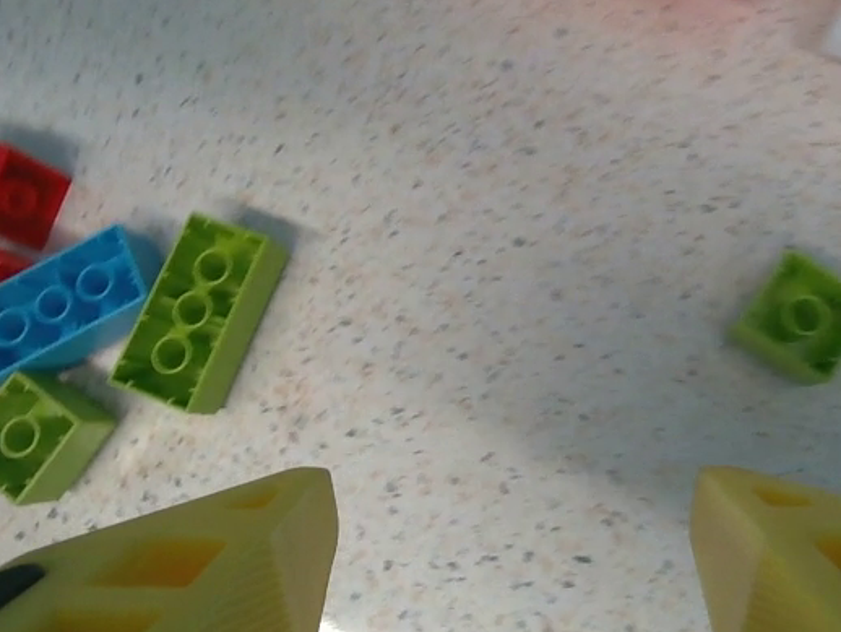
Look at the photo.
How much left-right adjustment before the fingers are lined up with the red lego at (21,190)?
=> Left: 18.2 cm
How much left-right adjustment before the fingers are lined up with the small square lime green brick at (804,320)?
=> Right: 9.5 cm
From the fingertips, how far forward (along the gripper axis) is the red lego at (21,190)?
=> 15.4 cm
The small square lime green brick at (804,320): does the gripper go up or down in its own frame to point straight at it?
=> Down
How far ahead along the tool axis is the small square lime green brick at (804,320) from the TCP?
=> 10.6 cm
